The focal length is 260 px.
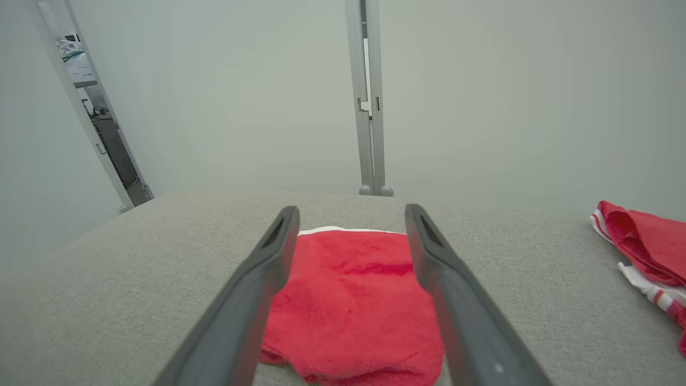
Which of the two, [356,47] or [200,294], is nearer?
[200,294]

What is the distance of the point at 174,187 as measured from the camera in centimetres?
113.7

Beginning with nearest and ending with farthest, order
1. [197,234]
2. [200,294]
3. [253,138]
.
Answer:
[200,294]
[197,234]
[253,138]

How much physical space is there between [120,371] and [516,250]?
0.430 m

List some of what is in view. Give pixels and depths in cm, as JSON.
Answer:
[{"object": "garment", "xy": [351, 291], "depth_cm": 23.8}]

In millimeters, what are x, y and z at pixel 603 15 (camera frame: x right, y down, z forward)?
(526, -357, 496)

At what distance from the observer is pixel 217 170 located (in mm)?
1018

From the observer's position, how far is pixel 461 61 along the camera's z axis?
2.019ft

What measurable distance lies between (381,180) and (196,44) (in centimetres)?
71.2

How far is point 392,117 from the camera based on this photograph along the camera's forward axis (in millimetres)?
725

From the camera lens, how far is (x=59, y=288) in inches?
13.81

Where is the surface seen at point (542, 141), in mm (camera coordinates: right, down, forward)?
(486, -125, 633)

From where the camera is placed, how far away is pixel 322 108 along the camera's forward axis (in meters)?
0.774

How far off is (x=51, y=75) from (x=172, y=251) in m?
0.812

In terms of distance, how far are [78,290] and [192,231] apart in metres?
0.159

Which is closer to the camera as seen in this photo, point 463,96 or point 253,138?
point 463,96

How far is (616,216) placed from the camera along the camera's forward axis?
0.967 ft

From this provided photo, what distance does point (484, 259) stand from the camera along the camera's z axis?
0.300 meters
